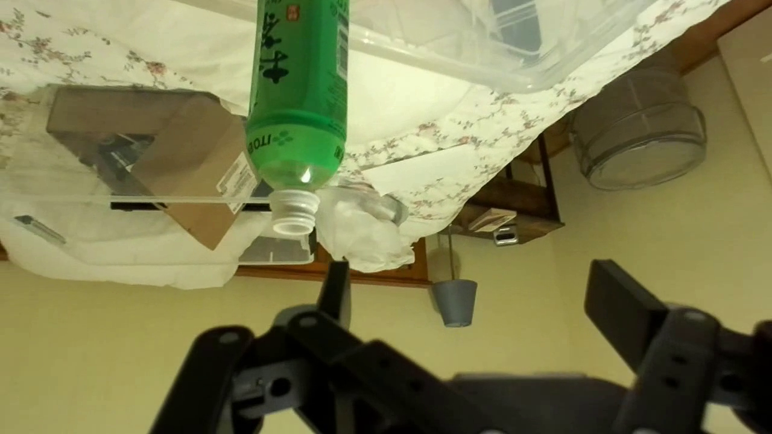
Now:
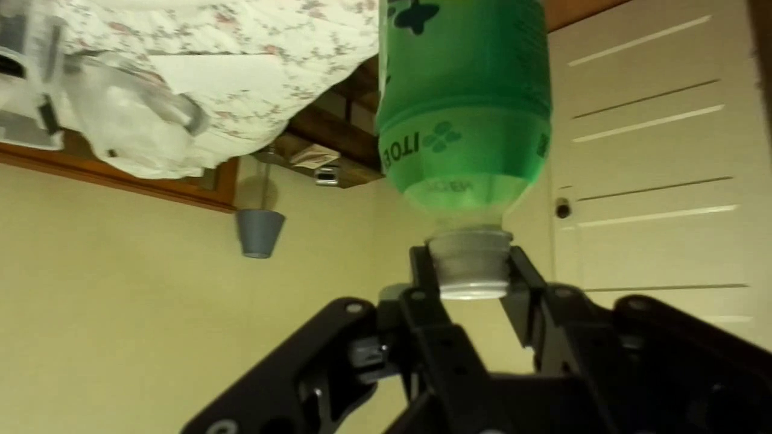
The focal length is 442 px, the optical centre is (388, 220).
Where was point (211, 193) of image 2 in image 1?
[408, 272]
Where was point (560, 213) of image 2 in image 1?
out of view
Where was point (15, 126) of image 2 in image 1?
[278, 251]
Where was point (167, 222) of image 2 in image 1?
[374, 305]
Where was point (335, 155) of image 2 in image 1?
[513, 215]
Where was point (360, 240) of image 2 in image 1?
[550, 294]
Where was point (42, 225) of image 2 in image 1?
hidden
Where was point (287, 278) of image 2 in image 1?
[486, 343]
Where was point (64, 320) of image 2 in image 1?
hidden
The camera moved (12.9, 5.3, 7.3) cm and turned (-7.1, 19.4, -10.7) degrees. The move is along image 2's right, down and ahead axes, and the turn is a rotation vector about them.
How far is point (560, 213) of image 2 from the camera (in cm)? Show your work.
Same point in image 1: out of view, so can't triangulate
Depth by eye ≈ 184.3 cm
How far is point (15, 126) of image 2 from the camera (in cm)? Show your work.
Same point in image 1: (278, 251)
Lens distortion: small
Corrected for the turn = (278, 251) rotated by (7.1, -19.4, 10.7) degrees = (98, 156)
Disparity in x = 98 - 15 = 83 px
Pixels from centre = 98 - 388 = -290 px
Depth = (focal length * move right - pixels from centre * move ahead) / disparity = (442 * 12.9 - (-290) * 7.3) / 83 = (5701.8 - (-2117)) / 83 = 7818.8 / 83 = 94.2 cm
